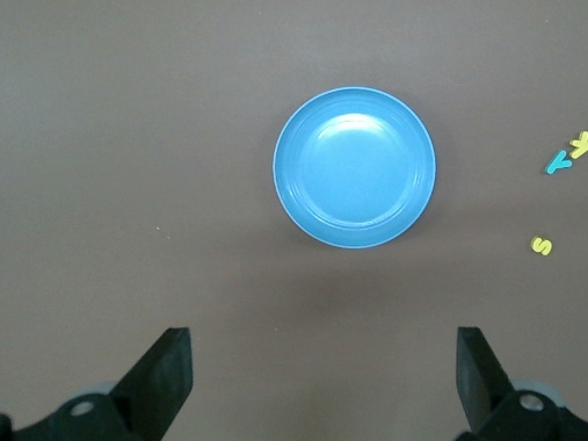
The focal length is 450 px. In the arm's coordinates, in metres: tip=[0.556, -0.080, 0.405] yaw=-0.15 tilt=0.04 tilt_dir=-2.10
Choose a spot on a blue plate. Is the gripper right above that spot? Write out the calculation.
Blue plate: at (354, 159)
Spot straight below the gripper: (350, 177)
Offset right in the picture ≈ 0.006 m
Offset up in the picture ≈ 0.023 m
Picture right, in the arm's axes = (cos(yaw), sin(yaw)) = (cos(-0.15), sin(-0.15)) = (0.989, -0.149)
Picture up, in the arm's axes = (-sin(yaw), cos(yaw)) = (0.149, 0.989)
Move = offset right · picture right + offset up · picture up = 0.006 · (0.989, -0.149) + 0.023 · (0.149, 0.989) = (0.009, 0.022) m
New position = tip + move = (0.556, -0.080) + (0.009, 0.022) = (0.565, -0.058) m
Distance to move = √(0.009² + 0.022²) = 0.024 m
Lined up (within 0.02 m)? 0.024 ≥ 0.02, so no
